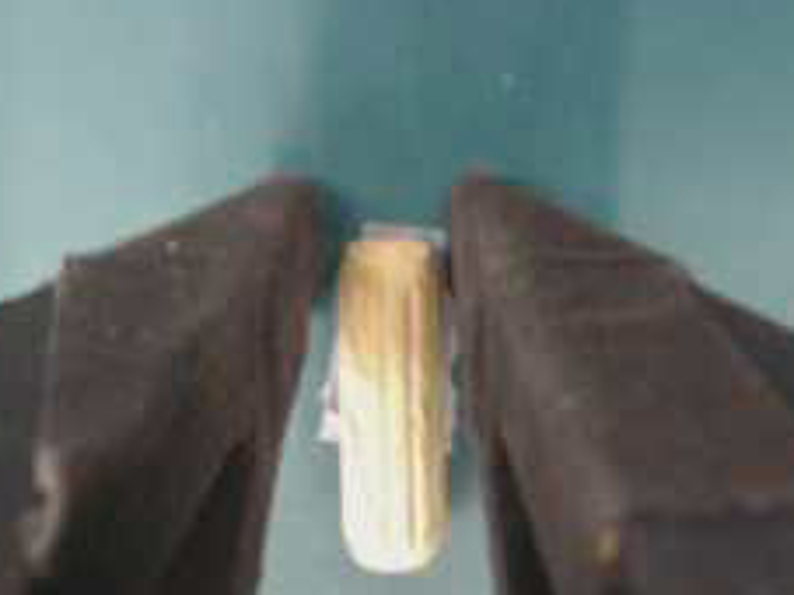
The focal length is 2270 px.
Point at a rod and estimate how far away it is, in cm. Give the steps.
Pixel: (390, 397)
Endpoints: (390, 225), (390, 575)
Span in the image = 575 - 225 = 350 px
True span ~ 2.9 cm
Distance from the camera = focal length * true span / span in the image = 2270 * 2.9 / 350 = 18.8 cm
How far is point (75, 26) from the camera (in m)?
0.18
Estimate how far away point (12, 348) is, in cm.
11.3
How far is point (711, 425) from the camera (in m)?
0.10
